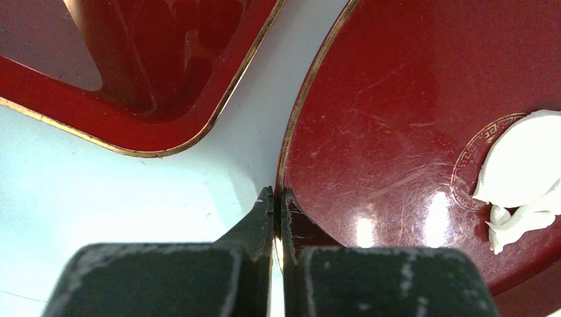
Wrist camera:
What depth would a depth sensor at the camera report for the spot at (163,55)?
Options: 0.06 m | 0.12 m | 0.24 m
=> 0.12 m
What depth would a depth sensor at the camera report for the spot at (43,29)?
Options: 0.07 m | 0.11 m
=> 0.11 m
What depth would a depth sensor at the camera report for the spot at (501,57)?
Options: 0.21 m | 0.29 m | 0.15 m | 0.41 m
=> 0.15 m
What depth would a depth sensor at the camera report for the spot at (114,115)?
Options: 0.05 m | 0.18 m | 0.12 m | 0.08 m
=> 0.12 m
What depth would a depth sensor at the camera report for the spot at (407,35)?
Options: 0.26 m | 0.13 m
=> 0.13 m
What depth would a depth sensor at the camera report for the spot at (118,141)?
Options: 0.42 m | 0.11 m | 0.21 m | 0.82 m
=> 0.11 m
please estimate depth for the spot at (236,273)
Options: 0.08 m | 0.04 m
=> 0.04 m
